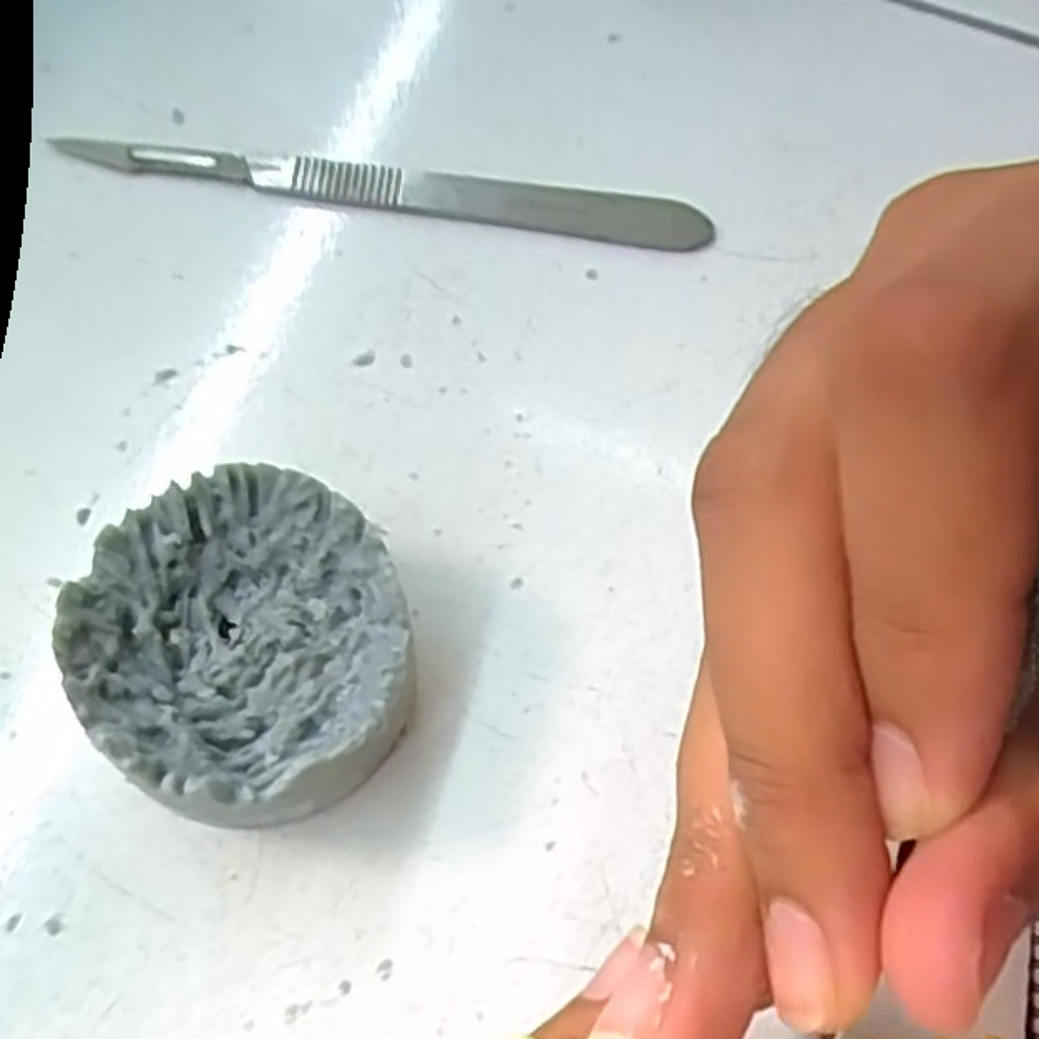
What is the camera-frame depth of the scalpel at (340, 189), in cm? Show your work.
Edges: (50, 138), (714, 231)
Actual span across the view ≈ 14.5 cm
Apparent span = √((714 - 50)² + (231 - 138)²) = 670 px
Focal length ≈ 1010 px
Depth = focal length × actual span / apparent span = 1010 × 14.5 / 670 = 21.9 cm
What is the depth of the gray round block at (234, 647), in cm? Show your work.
Edges: (232, 463), (232, 827)
Actual span across the view ≈ 5.8 cm
Apparent span = 827 - 463 = 364 px
Depth = focal length × actual span / apparent span = 1010 × 5.8 / 364 = 16.1 cm
